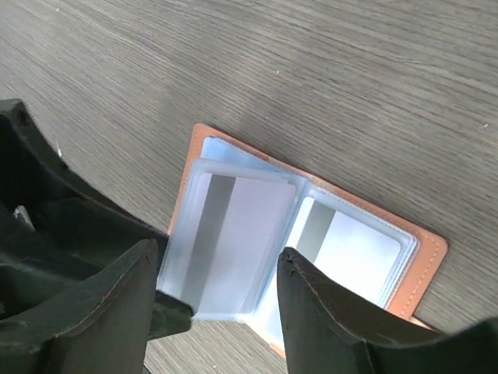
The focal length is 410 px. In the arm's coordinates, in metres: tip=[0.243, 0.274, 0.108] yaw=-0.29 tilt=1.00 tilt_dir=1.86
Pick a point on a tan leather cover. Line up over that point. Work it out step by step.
Tan leather cover: pixel (433, 248)
Going straight down, the gripper lands at: (321, 227)
Offset right in the picture ~ 0.052 m
Offset up in the picture ~ -0.004 m
Picture right, in the arm's axes = (cos(yaw), sin(yaw)) = (cos(-0.29), sin(-0.29)) = (0.958, -0.286)
Picture up, in the arm's axes = (-sin(yaw), cos(yaw)) = (0.286, 0.958)
Move = offset right * picture right + offset up * picture up = 0.052 * (0.958, -0.286) + (-0.004) * (0.286, 0.958) = (0.049, -0.019) m
Target = tip + move = (0.243, 0.274) + (0.049, -0.019) = (0.292, 0.255) m
Distance to move = sqrt(0.049**2 + (-0.019)**2) = 0.053 m
Lined up to begin with (within 0.02 m)? 0.053 >= 0.02, so no
